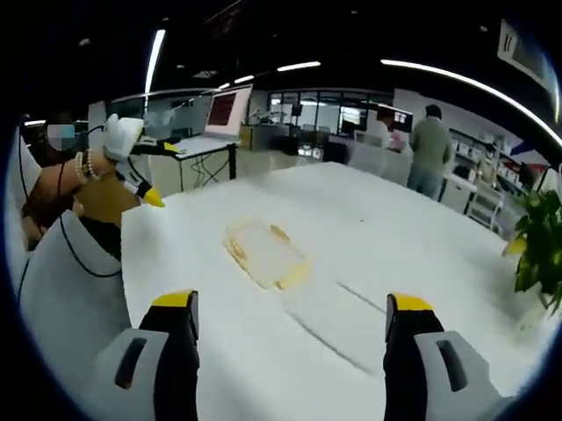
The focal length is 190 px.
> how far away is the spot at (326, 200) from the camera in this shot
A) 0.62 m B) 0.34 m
A
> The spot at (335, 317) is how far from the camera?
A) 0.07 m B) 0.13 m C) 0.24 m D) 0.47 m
C
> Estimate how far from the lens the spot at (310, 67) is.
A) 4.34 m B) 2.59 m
A
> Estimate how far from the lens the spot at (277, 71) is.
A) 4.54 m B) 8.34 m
A
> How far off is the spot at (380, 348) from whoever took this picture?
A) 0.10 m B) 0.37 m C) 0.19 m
C
